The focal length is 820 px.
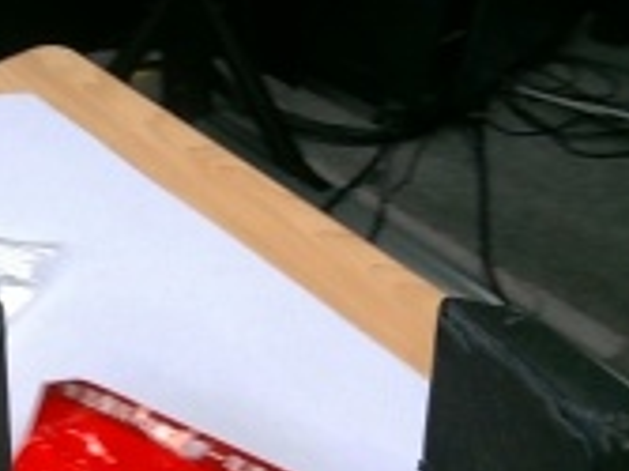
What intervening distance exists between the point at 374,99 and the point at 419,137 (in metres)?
0.124

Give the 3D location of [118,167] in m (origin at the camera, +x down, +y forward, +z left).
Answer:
(-0.045, 0.529, 0.128)

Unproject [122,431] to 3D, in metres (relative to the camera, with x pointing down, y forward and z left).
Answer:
(0.084, 0.339, 0.082)

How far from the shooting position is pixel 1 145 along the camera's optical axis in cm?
53.5

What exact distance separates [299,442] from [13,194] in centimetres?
24.9

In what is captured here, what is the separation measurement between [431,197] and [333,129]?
0.853 feet

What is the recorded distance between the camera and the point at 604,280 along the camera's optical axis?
60.78 inches

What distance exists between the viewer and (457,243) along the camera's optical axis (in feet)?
5.166

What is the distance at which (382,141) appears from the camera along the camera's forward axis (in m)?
1.779

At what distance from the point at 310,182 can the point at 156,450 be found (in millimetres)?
1320

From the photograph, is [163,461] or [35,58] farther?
[35,58]

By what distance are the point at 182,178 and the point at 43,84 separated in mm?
161

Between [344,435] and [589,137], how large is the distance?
160.7 cm

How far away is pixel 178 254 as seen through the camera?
0.472 m

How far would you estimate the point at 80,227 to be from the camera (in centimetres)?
47.9

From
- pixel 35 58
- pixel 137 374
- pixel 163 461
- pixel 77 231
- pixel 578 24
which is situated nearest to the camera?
pixel 163 461

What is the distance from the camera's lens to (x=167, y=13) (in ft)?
5.105

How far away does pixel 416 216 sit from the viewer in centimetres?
161.6

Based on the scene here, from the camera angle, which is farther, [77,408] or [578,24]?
[578,24]

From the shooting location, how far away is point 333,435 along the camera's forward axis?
1.279 ft

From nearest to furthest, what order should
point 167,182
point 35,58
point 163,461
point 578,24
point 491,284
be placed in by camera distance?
point 163,461 < point 167,182 < point 35,58 < point 491,284 < point 578,24

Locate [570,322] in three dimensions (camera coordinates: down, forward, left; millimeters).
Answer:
(147, 1455, -413)

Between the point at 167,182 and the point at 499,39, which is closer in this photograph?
the point at 167,182
